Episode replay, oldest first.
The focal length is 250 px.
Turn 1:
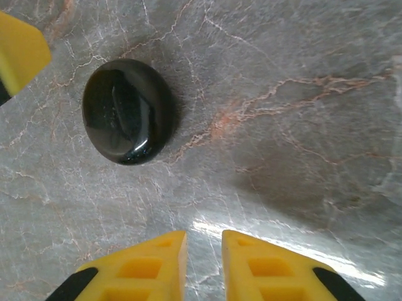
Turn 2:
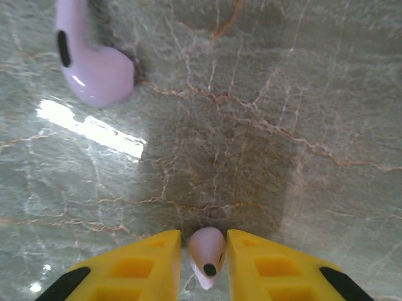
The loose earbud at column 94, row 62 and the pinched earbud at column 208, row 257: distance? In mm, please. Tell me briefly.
Around 66 millimetres.
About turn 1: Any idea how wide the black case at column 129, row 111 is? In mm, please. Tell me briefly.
About 47 millimetres across.
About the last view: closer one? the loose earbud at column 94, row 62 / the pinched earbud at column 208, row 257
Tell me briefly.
The nearer one is the loose earbud.
